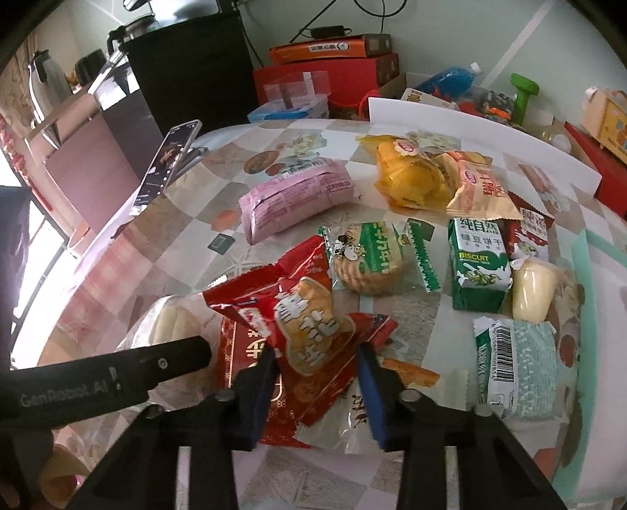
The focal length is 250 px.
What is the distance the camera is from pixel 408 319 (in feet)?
0.49

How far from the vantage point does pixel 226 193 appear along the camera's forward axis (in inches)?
10.60

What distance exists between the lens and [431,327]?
0.14m

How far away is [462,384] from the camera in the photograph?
10.9 centimetres

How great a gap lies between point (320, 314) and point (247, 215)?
0.12m

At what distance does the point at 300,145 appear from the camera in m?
0.31

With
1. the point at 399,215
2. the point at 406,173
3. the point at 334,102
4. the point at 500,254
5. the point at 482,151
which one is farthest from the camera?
the point at 334,102

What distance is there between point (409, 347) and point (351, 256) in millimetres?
68

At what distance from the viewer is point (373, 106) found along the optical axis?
33.8cm

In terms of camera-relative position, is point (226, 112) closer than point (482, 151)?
No

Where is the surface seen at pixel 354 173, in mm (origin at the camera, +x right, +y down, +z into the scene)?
(42, -86, 253)

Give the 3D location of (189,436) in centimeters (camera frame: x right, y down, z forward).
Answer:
(-3.9, 5.5, 5.6)

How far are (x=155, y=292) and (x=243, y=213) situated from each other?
11.1 centimetres

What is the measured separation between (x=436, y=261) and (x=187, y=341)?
17.2 cm

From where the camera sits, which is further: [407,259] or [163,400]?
[407,259]

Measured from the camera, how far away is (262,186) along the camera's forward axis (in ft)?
0.67

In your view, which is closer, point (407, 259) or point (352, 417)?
point (352, 417)

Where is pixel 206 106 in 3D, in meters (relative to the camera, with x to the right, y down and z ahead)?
(-0.230, -0.330, 0.444)

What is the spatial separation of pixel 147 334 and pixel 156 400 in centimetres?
4.0

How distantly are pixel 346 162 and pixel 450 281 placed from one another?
17.4cm

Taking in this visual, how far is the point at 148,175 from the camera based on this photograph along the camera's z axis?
30.7 centimetres

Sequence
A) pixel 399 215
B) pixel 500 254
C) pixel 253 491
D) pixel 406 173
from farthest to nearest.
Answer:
pixel 399 215
pixel 406 173
pixel 500 254
pixel 253 491

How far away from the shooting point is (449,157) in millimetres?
203
